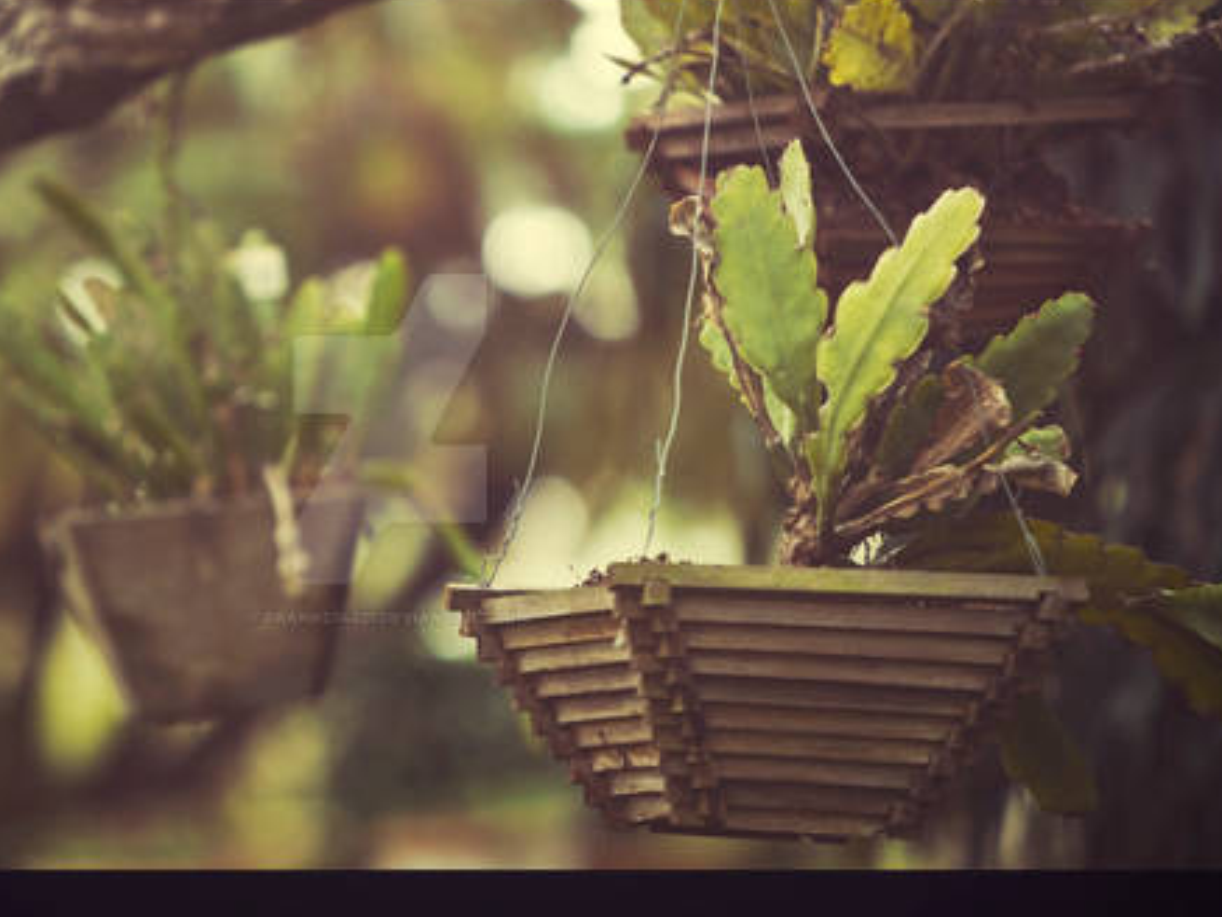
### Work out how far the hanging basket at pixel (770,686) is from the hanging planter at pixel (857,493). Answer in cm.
Roughly 8.8 centimetres.

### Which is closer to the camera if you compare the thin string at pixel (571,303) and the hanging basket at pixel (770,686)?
The hanging basket is nearer.

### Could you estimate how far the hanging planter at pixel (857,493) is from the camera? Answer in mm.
Close to 905 millimetres.

